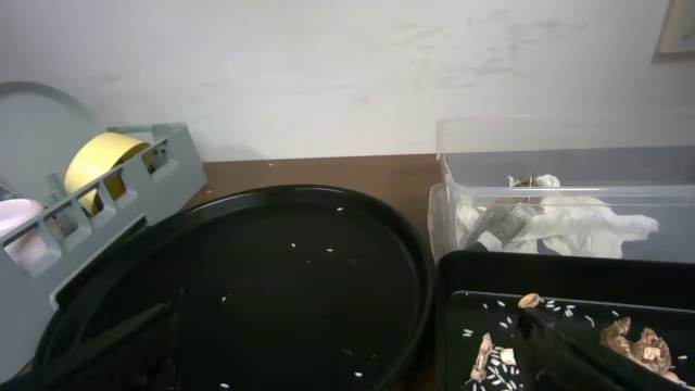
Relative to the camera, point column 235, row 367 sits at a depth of 281 mm.
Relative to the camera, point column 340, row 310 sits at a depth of 321 mm.
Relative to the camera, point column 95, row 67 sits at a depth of 631 mm.
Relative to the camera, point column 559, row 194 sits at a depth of 278 mm.
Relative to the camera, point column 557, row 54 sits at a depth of 506 mm.
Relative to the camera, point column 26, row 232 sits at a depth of 322 mm.
